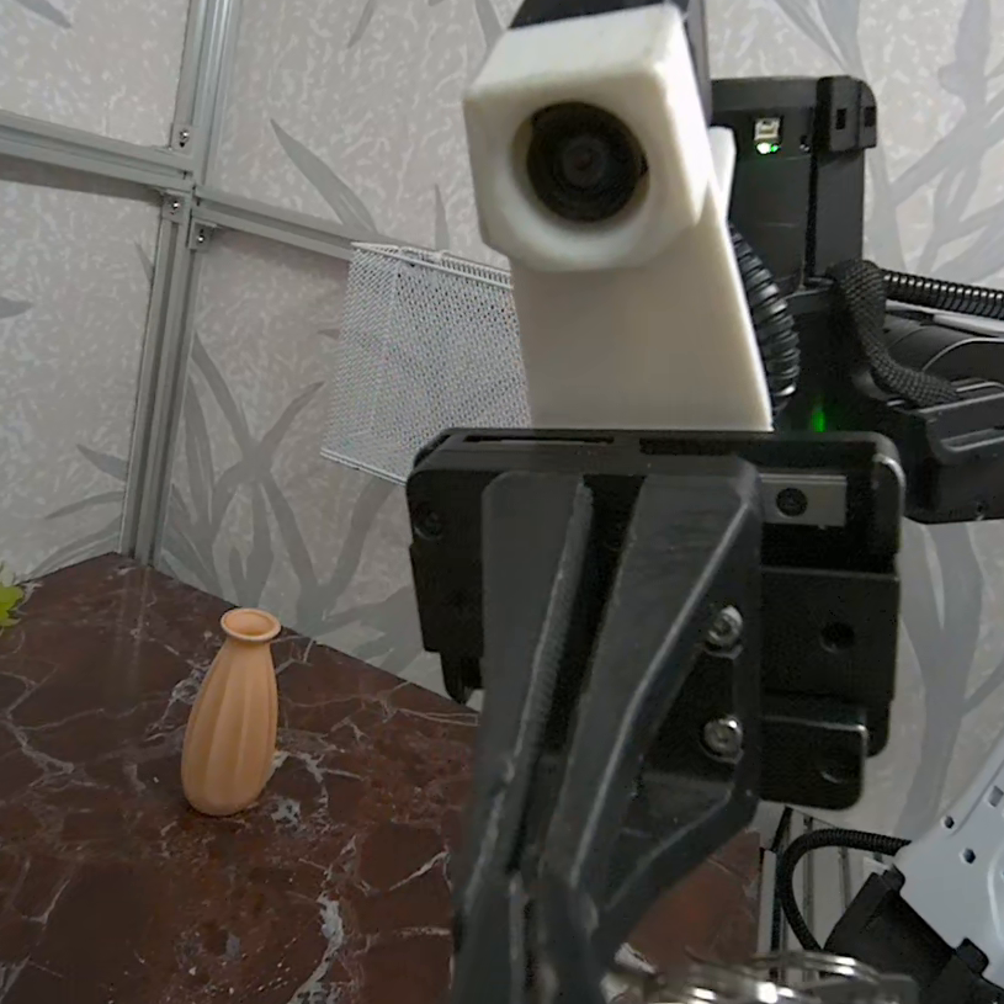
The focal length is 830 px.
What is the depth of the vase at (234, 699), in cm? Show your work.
Actual size ~ 13.2 cm
Endpoints: (222, 814), (244, 608)
Size in the image = sqrt((244 - 222)**2 + (814 - 608)**2) = 207 px
Depth = focal length * actual size / size in the image = 830 * 13.2 / 207 = 52.9 cm
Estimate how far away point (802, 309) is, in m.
0.24
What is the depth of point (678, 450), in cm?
17.7
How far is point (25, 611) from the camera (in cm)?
74.4
